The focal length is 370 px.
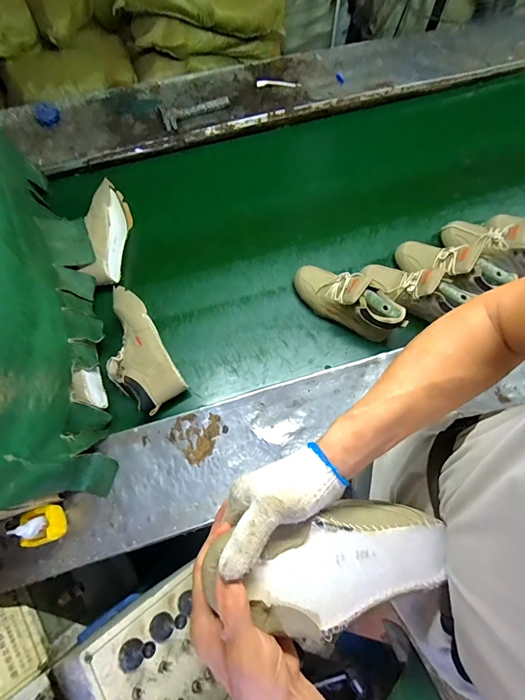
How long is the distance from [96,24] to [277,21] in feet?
2.763

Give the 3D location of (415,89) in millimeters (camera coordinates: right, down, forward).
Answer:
(478, -813, 1139)

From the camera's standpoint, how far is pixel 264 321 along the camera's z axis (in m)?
0.947

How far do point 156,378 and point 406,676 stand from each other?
0.631 metres

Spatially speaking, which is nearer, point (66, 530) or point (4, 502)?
point (4, 502)

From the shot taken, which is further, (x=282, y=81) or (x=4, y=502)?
(x=282, y=81)

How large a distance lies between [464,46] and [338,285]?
103.4cm

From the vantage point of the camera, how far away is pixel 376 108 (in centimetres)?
113.7

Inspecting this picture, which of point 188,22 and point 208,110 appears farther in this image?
point 188,22

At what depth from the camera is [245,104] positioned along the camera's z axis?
108.7 centimetres

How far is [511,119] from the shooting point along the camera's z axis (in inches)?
49.02

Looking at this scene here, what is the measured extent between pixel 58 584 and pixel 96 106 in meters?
1.268

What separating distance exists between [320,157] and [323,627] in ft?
3.808

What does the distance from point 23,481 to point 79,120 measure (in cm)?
100.2

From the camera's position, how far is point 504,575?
0.273 meters

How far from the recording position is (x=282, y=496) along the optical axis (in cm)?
32.5

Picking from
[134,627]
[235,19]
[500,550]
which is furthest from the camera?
[235,19]

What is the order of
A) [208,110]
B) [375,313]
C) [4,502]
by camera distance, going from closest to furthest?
[4,502] → [375,313] → [208,110]

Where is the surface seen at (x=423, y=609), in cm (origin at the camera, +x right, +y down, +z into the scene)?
(19.1, 30.8, 43.2)

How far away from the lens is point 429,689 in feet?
1.525

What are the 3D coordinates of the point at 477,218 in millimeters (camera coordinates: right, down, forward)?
(587, -360, 996)

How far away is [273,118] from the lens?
1.073 meters

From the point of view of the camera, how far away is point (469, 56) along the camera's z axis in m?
1.239
